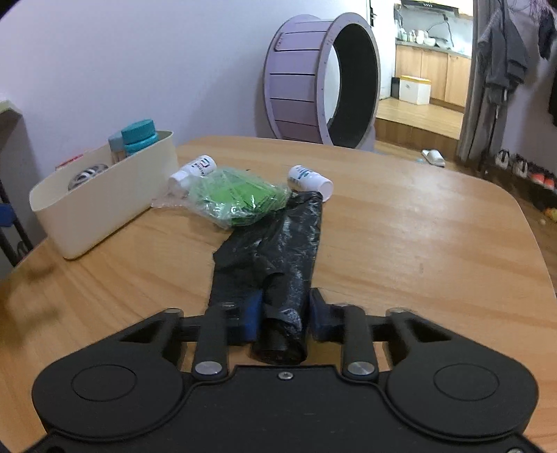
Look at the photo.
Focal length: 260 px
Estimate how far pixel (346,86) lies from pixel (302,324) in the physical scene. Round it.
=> approx. 176 centimetres
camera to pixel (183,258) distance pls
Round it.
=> approx. 21 centimetres
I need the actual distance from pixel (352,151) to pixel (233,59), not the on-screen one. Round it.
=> approx. 94 centimetres
